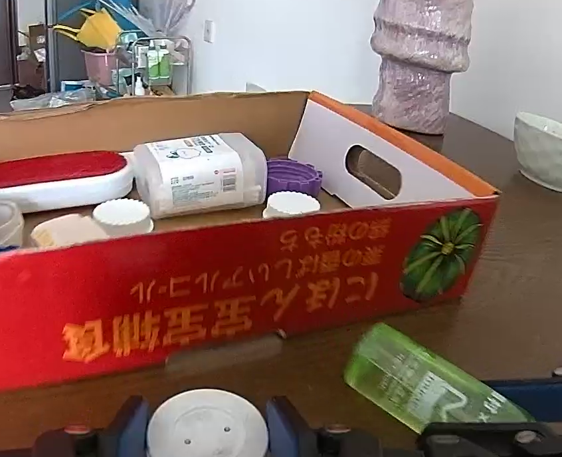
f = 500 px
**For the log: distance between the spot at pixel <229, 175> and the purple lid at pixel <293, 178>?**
Roughly 6.4 centimetres.

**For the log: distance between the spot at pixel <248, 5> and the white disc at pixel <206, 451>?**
Roughly 161.2 centimetres.

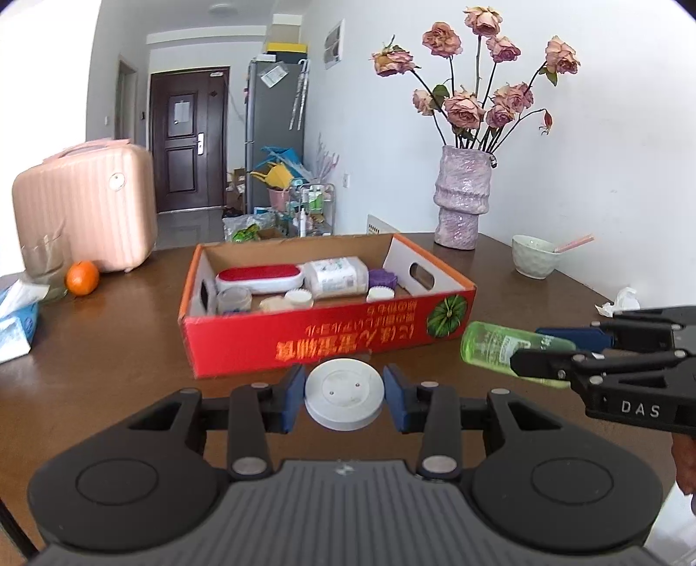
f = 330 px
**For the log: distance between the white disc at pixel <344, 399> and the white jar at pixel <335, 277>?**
Roughly 31.7 centimetres.

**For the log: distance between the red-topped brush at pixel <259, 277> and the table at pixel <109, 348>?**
Roughly 23.1 centimetres.

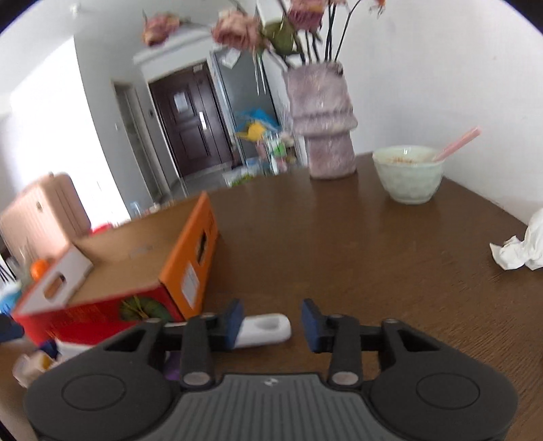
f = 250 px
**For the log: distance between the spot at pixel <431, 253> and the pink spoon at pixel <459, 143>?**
Roughly 15.6 centimetres.

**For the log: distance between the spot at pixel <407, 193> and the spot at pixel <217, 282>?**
Roughly 28.7 centimetres.

